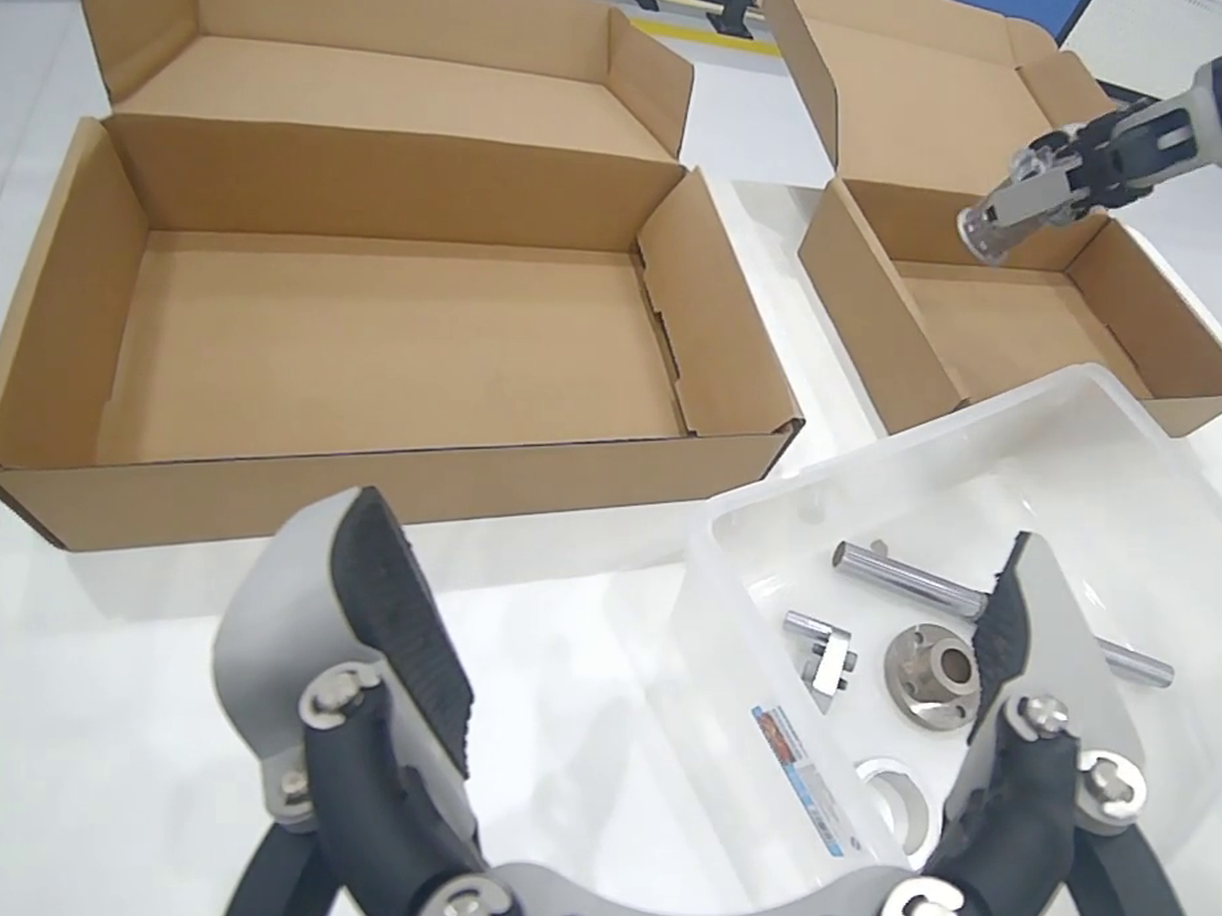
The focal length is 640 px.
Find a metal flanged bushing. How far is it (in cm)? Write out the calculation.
Position in the image: (931, 663)
Opposite edges: (919, 625), (945, 729)
Size in pixels = sqrt((945 - 919)^2 + (729 - 625)^2) = 107 px
True size: about 5.4 cm
Distance from the camera = focal length * true size / size in pixels = 640 * 5.4 / 107 = 32.3 cm
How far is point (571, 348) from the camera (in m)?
0.39
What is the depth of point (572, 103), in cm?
46.9
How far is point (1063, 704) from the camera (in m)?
0.08
